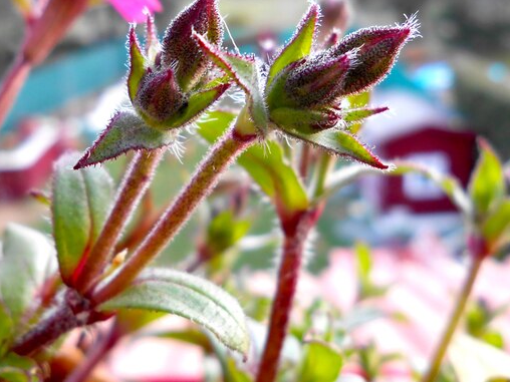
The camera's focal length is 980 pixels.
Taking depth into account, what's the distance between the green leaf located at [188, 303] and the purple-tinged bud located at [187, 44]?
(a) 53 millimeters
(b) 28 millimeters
b
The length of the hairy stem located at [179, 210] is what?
24 millimeters.
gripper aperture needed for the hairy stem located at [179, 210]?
2 millimeters.
